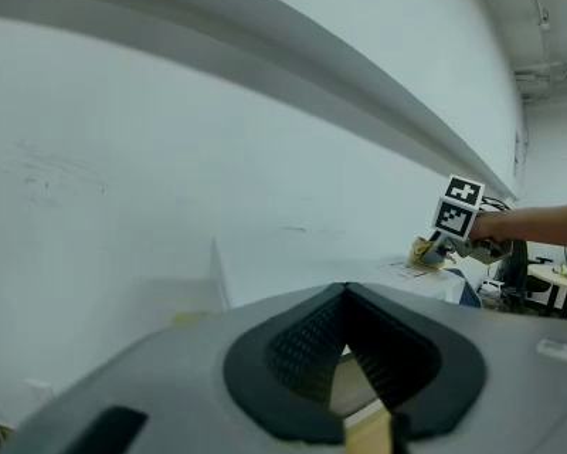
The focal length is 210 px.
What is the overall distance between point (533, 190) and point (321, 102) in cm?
348.9

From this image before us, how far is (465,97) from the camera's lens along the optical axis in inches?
28.00

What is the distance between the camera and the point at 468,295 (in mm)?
925

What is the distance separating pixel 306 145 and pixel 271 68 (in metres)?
0.246

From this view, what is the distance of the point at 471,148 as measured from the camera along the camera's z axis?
2.678 feet

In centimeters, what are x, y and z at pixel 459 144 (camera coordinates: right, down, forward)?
(92.2, -41.6, 81.9)

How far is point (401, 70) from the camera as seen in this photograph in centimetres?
49.6

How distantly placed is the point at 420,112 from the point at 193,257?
36.18 inches

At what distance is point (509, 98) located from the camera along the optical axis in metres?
1.107

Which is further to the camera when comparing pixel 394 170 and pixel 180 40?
pixel 394 170

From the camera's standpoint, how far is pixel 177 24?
37.3cm

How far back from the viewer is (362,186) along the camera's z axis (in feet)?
2.435

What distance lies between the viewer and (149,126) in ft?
1.411

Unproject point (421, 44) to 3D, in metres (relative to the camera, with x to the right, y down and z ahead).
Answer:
(0.496, -0.687, 0.509)

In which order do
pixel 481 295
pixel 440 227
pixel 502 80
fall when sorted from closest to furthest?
pixel 440 227
pixel 502 80
pixel 481 295

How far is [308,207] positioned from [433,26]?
96.8cm

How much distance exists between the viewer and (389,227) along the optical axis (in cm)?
86.7

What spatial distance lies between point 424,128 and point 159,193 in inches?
40.91

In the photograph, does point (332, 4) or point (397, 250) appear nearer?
point (332, 4)

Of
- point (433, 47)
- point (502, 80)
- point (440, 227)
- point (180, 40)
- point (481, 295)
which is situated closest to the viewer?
point (440, 227)

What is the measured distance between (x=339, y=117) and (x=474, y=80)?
3.376 ft

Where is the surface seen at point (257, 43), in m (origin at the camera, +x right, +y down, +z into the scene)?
(-0.099, -0.488, 0.461)

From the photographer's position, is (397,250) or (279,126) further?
(397,250)
